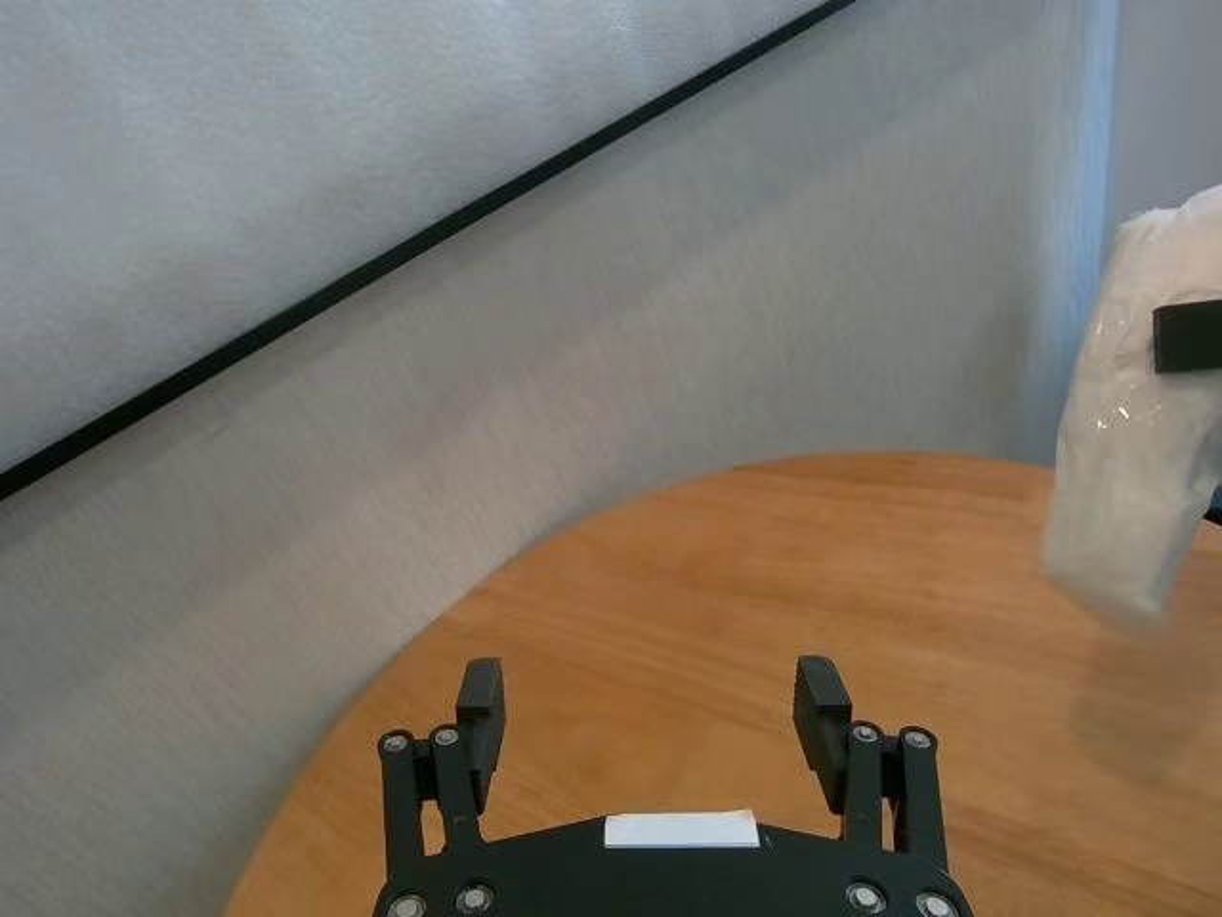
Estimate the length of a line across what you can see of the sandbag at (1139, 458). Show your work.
Real size ≈ 12.5 cm
Opposite edges: (1119, 613), (1173, 210)
Size in pixels = √((1173 - 1119)² + (613 - 210)²) = 407 px
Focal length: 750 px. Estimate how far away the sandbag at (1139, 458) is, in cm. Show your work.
Depth = focal length × real size / size in pixels = 750 × 12.5 / 407 = 23.0 cm
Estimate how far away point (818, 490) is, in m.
0.521
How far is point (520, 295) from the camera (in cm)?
53.8
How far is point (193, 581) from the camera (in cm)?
45.3
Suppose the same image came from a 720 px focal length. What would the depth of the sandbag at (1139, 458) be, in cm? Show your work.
Depth = focal length × real size / size in pixels = 720 × 12.5 / 407 = 22.1 cm
